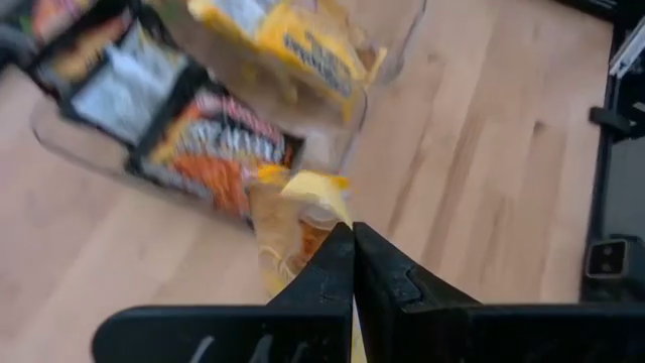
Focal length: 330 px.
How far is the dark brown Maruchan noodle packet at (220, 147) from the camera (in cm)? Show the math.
Real size ≈ 10.2 cm
Edges: (190, 194), (247, 108)
Apparent size = sqrt((247 - 190)^2 + (194 - 108)^2) = 103 px
Distance from the camera = focal length * real size / apparent size = 330 * 10.2 / 103 = 32.7 cm
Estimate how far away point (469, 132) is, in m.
0.429
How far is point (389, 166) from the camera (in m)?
0.398
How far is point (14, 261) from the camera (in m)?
0.316
